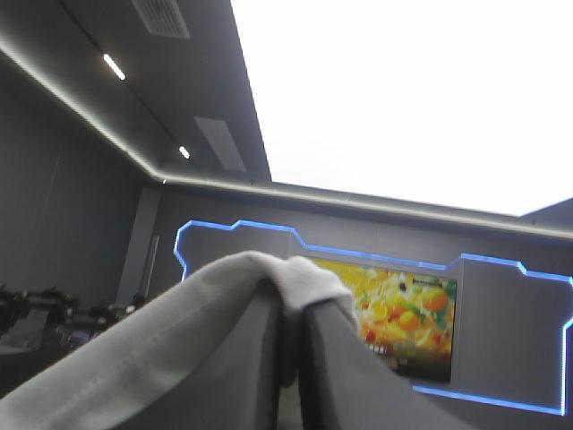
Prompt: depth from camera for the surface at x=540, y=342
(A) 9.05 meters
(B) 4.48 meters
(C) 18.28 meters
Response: B

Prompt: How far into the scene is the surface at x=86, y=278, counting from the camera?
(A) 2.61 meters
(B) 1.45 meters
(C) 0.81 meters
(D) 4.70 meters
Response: D

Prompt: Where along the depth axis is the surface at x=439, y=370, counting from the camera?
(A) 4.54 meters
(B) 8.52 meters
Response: A

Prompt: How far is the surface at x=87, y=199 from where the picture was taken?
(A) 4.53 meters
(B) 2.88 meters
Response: A

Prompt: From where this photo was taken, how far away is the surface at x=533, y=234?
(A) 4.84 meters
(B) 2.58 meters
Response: A

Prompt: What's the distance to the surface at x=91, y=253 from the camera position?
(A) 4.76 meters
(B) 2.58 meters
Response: A

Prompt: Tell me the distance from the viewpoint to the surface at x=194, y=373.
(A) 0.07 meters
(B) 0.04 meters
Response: A

